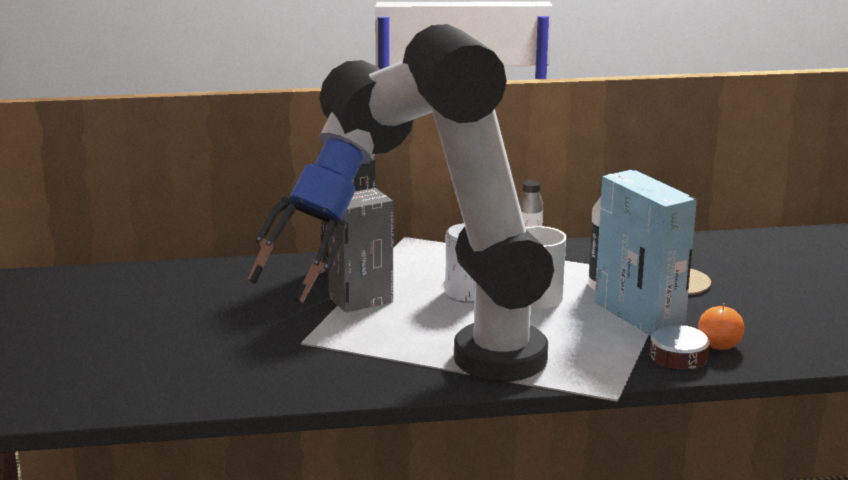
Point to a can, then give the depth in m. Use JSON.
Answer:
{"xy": [679, 348], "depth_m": 1.987}

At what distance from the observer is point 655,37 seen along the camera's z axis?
5195mm

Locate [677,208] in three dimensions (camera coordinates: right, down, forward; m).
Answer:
(0.372, -0.046, 2.016)

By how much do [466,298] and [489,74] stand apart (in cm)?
51.6

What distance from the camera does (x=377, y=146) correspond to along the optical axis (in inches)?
75.11

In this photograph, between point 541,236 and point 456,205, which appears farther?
point 456,205

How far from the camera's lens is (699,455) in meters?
2.866

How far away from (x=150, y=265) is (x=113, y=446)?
19.52 inches

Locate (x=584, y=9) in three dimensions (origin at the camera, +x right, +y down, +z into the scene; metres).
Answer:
(0.600, -0.861, 5.139)

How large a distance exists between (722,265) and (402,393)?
0.702 metres

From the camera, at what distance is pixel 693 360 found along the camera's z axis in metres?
1.990

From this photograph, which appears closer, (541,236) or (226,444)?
(541,236)

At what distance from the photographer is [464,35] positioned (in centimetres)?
179.7

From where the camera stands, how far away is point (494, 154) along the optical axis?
1.844 meters

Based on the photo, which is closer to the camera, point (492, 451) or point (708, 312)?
point (708, 312)

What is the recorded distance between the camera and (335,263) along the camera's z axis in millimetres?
2159

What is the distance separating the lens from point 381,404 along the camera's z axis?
6.241 ft

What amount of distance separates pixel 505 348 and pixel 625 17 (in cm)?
340.3
